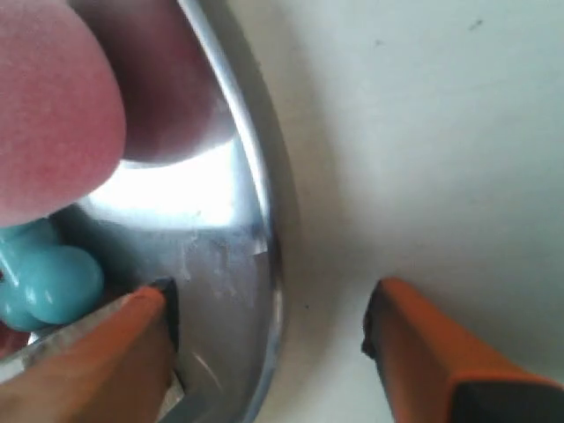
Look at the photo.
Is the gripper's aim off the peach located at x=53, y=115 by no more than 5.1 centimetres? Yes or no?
no
